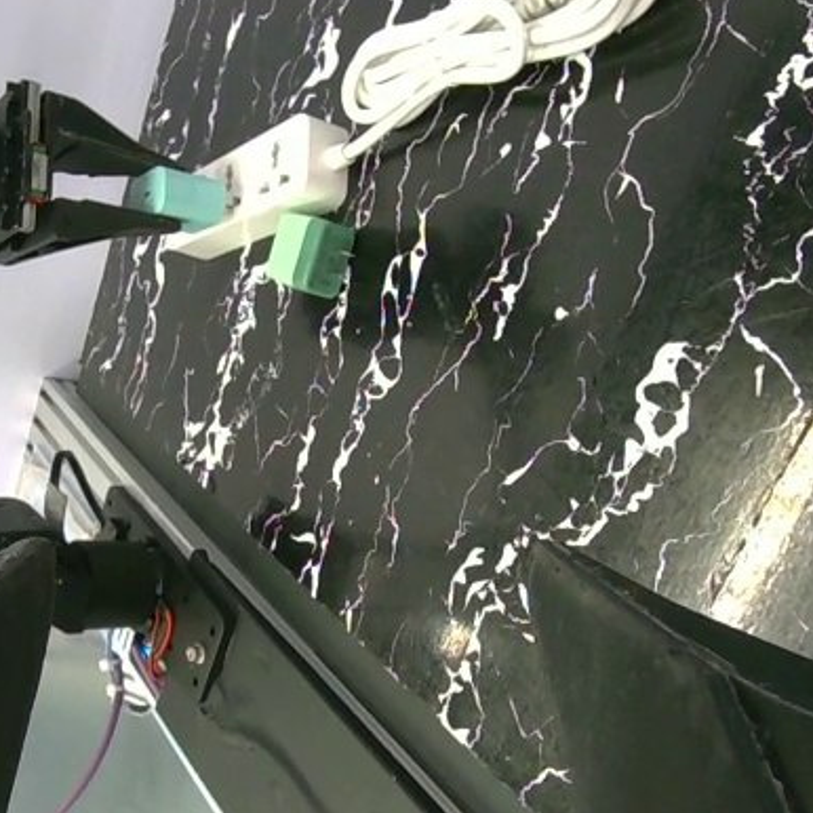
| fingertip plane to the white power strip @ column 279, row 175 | 36 cm |
